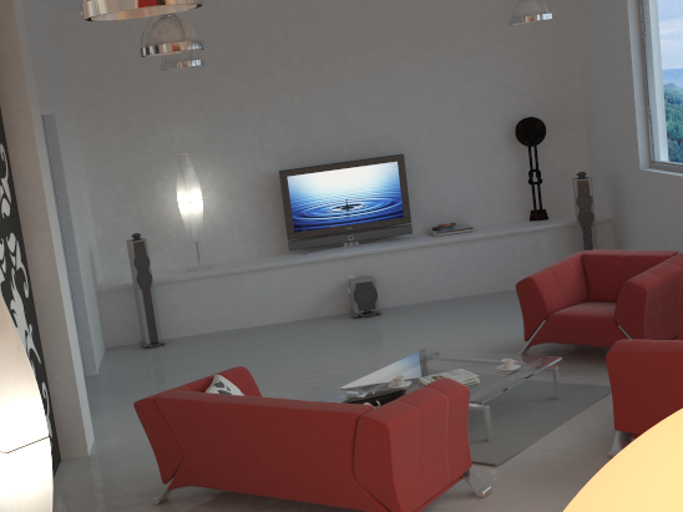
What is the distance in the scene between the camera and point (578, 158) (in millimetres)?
12462

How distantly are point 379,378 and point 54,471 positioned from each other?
2.38 metres

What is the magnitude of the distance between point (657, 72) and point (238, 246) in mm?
4655

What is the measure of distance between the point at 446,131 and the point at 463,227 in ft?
3.53

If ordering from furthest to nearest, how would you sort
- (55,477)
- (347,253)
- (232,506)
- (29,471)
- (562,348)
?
(347,253)
(562,348)
(55,477)
(232,506)
(29,471)

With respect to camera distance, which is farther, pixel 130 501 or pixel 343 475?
pixel 130 501

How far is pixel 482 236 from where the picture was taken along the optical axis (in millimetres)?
11780

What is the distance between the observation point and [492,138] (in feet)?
40.4

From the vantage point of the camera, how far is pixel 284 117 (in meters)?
12.0

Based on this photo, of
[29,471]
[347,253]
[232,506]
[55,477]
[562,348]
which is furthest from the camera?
[347,253]

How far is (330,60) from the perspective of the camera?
1198 cm

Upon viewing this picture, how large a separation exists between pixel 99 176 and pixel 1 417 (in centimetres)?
750

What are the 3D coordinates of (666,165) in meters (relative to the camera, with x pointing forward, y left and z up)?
(10.63, -3.05, 0.85)

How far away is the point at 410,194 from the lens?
40.3 ft

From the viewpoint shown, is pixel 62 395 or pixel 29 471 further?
pixel 62 395

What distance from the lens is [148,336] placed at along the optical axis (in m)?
11.2

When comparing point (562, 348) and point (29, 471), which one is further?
point (562, 348)

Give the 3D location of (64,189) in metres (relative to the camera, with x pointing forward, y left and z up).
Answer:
(10.08, 2.56, 0.61)

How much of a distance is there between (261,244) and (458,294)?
2212 millimetres

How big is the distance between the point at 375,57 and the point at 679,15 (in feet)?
10.9

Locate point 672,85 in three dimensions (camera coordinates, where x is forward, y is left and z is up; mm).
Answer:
(10310, -3010, 1554)

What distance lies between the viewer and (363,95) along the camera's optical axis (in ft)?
39.6

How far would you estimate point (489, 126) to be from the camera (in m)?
12.3
